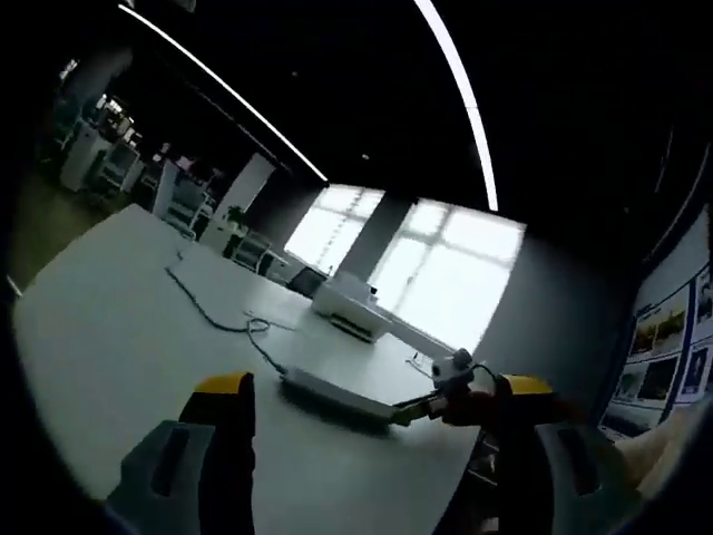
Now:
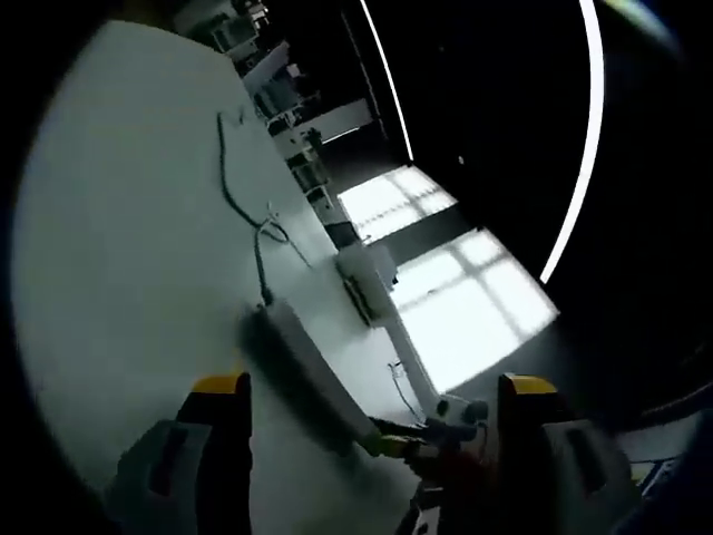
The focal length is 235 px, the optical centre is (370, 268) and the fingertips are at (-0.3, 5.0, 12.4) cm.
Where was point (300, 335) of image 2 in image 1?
[321, 384]
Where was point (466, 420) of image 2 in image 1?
[460, 369]
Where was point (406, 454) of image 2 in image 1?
[426, 412]
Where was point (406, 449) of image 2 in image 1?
[423, 409]
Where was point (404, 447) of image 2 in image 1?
[421, 408]
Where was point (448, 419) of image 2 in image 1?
[443, 376]
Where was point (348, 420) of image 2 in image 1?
[380, 415]
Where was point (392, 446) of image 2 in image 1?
[411, 412]
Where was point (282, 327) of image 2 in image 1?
[305, 383]
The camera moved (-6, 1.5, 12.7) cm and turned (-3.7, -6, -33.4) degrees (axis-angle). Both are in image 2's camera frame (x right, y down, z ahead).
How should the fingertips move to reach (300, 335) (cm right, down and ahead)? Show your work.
Same point in image 1: (321, 384)
Lens distortion: too large to triangulate
Estimated depth ≈ 19.7 cm
Right of the camera ≈ -6.3 cm
Down from the camera ≈ 6.0 cm
From the fingertips = (right, down, depth) - fingertips = (-6.3, 6.0, 19.7) - (-0.3, 5.0, 12.4) = (-6.0, 1.0, 7.3) cm
Between the fingers? no
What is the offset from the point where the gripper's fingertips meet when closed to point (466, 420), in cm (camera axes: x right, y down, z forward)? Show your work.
Same point in image 1: (460, 369)
Lens distortion: too large to triangulate
Estimated depth ≈ 26.9 cm
Right of the camera ≈ 13.9 cm
Down from the camera ≈ 22.2 cm
From the fingertips = (right, down, depth) - fingertips = (13.9, 22.2, 26.9) - (-0.3, 5.0, 12.4) = (14.2, 17.2, 14.5) cm
Between the fingers? no
